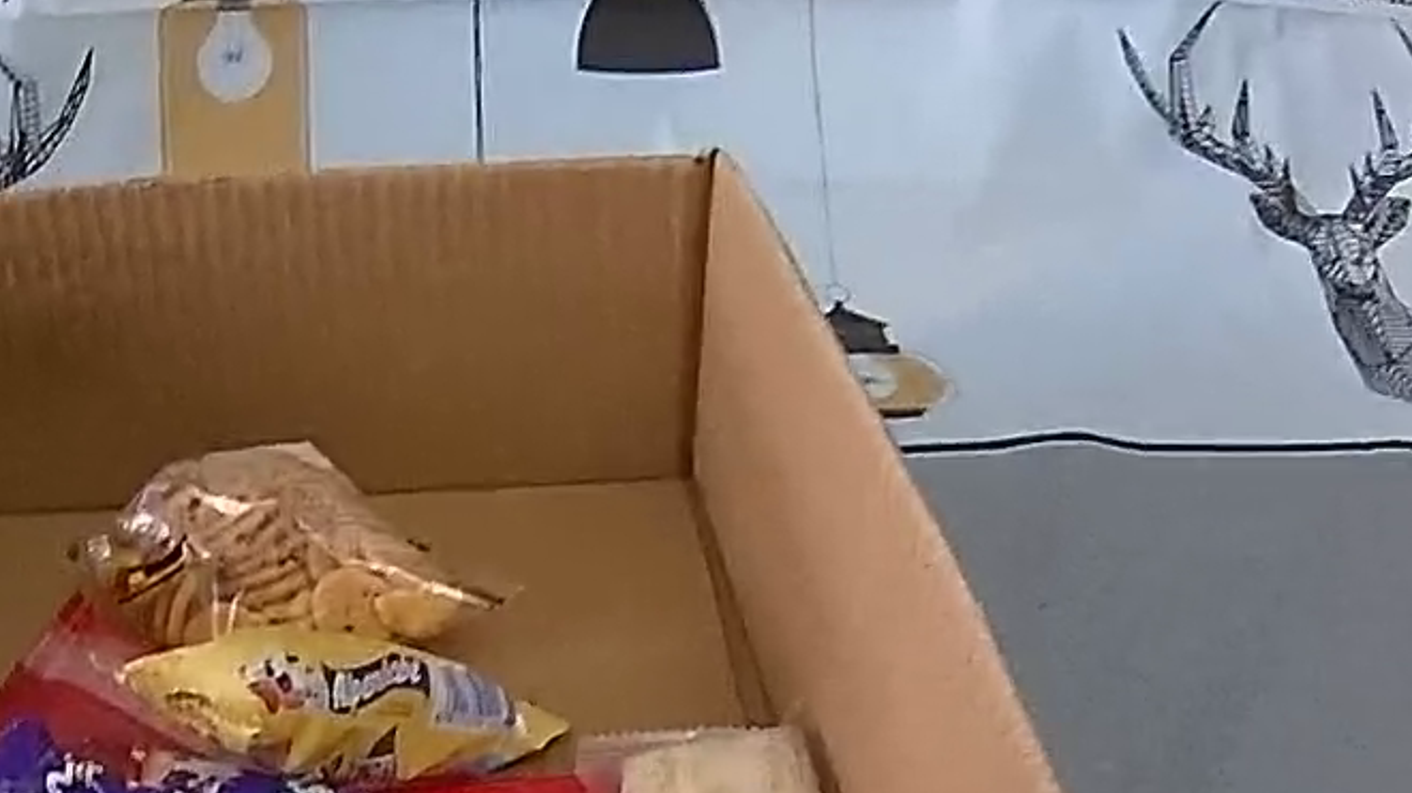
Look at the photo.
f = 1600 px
Does the yellow snack bar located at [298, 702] fall inside the left half of the frame? -> yes
Suppose the picture is shown in a mirror. Does the yellow snack bar then appear on the right? -> yes
